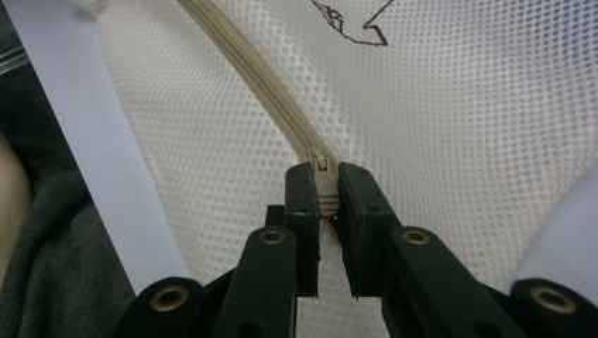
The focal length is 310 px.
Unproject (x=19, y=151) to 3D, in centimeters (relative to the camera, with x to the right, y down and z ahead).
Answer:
(-24.7, -1.5, 26.9)

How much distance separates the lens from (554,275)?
0.436 feet

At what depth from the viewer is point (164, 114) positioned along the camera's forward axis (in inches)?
6.08

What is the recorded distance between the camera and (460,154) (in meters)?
0.153

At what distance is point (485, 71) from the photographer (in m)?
0.167

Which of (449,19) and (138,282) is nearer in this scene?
(138,282)

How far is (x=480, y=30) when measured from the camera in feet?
0.573

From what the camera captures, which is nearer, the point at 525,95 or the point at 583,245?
the point at 583,245

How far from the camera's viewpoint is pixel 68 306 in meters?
0.181

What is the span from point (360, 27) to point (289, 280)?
17.2 centimetres

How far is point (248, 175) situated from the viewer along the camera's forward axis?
11.8cm

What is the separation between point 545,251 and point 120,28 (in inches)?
10.32

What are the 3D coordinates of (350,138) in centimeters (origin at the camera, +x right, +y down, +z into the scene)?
(2.0, -1.2, 11.9)

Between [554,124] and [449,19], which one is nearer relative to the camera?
[554,124]

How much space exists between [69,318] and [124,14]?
0.632 feet

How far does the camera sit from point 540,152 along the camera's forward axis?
143mm

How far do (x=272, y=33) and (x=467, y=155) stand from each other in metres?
0.111

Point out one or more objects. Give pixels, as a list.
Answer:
- zipper (247, 78)
